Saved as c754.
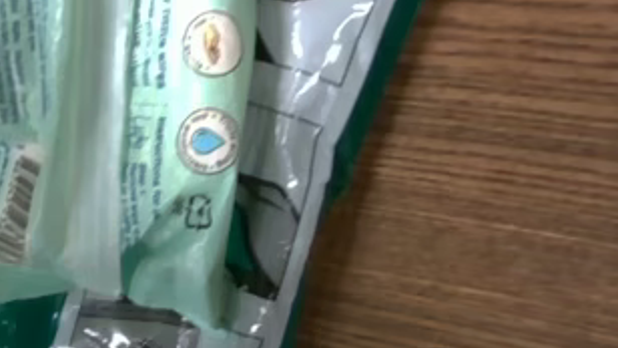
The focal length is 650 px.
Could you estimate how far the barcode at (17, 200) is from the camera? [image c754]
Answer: Approx. 13.2 cm
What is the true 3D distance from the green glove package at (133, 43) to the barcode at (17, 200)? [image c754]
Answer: Approx. 4.3 cm
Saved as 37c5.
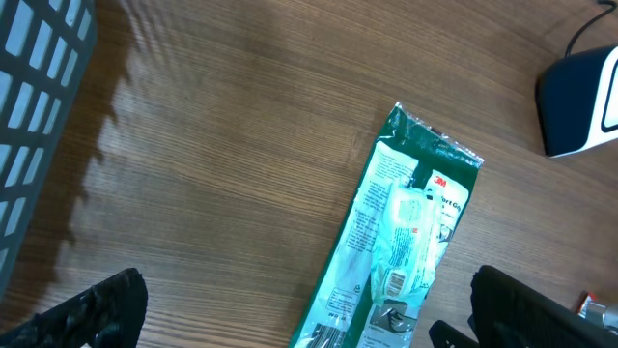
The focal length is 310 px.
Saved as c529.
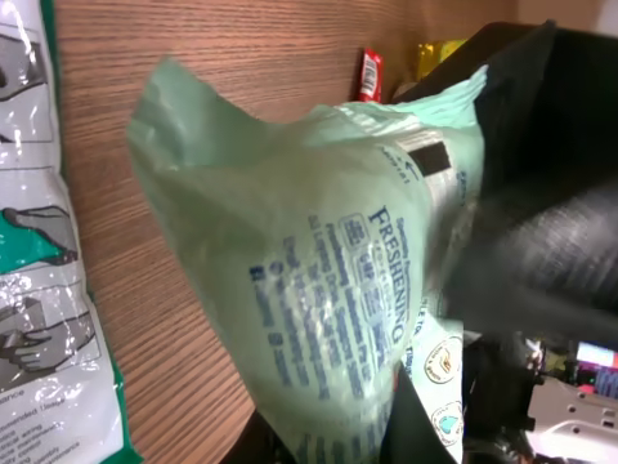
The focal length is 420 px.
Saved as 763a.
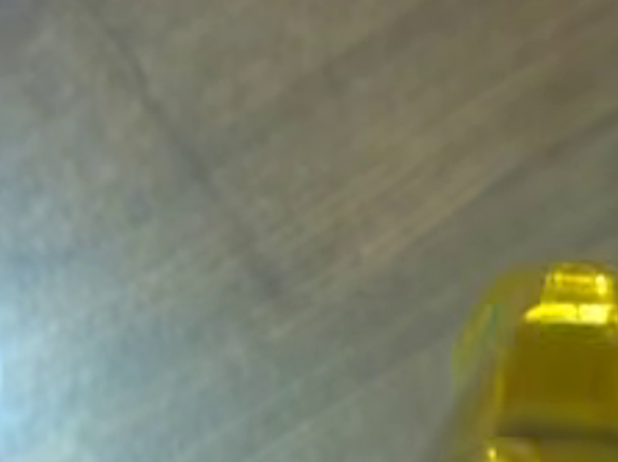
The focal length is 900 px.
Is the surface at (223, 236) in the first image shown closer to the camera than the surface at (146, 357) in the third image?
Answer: Yep
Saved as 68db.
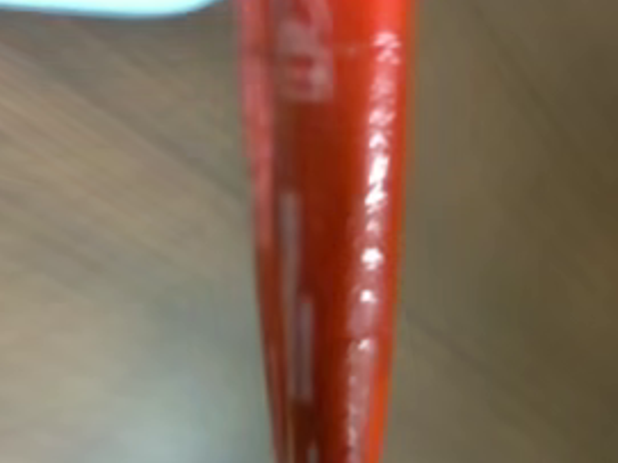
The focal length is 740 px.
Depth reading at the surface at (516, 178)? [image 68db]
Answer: Approx. 35.5 cm
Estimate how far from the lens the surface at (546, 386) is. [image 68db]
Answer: Approx. 39.0 cm
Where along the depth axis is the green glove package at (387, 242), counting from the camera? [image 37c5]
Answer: Approx. 30.4 cm
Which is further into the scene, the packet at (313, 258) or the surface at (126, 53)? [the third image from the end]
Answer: The surface at (126, 53)
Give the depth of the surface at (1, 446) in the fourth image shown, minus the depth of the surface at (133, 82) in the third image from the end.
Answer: 7.0 cm
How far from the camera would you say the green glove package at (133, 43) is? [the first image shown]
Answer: Approx. 12.5 cm
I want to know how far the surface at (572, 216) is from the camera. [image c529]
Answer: Approx. 6.7 cm
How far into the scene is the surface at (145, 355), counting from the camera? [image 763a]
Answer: Approx. 26.0 cm
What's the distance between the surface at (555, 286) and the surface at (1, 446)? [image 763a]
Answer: Approx. 16.0 cm
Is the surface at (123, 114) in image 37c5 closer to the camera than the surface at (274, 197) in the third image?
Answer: Nope
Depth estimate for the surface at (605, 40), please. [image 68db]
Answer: Approx. 38.1 cm
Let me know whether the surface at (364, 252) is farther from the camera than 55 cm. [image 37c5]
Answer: Nope
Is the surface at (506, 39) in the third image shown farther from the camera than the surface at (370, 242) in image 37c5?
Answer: Nope
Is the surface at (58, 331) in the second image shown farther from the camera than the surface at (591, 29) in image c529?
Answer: Nope
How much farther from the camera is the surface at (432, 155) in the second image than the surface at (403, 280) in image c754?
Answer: 19.2 cm
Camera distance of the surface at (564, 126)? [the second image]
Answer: Approx. 36.6 cm
